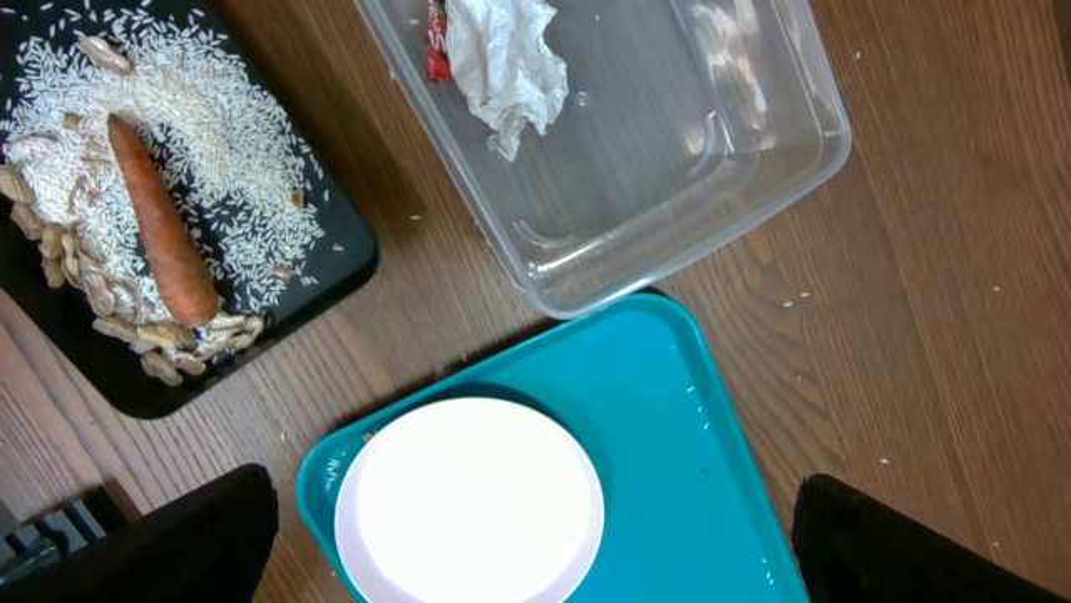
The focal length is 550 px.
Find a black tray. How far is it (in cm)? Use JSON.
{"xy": [57, 309], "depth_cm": 32.3}
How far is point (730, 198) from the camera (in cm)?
36.9
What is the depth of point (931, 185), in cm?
39.8
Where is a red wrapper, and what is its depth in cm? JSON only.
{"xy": [444, 61], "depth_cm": 31.4}
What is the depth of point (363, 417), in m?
0.371
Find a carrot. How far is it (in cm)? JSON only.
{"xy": [179, 270], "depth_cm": 31.2}
